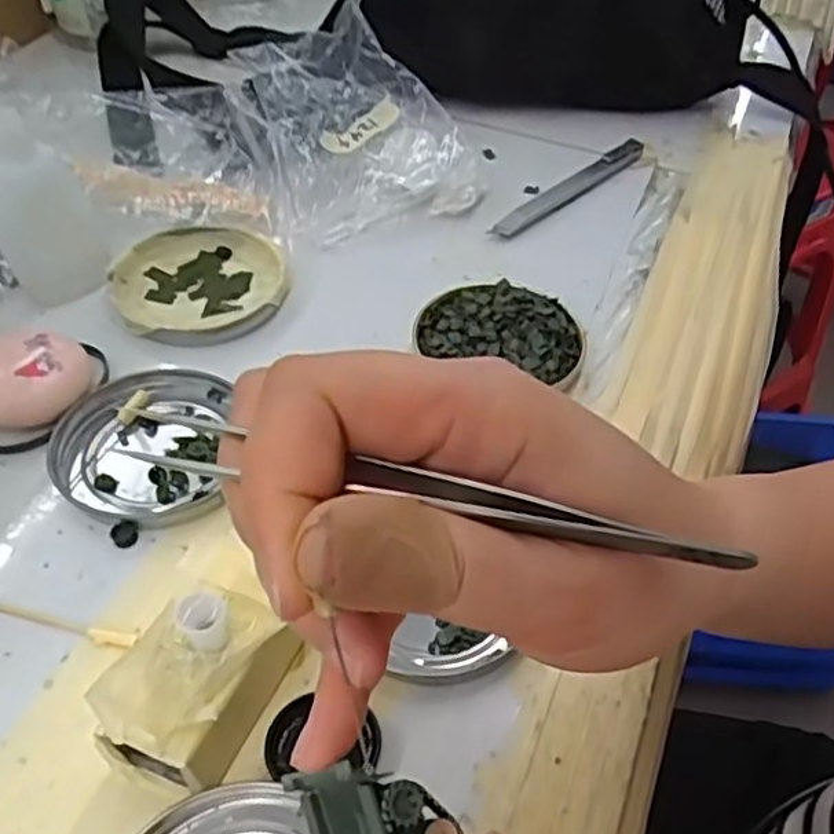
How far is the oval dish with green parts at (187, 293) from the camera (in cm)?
39.4
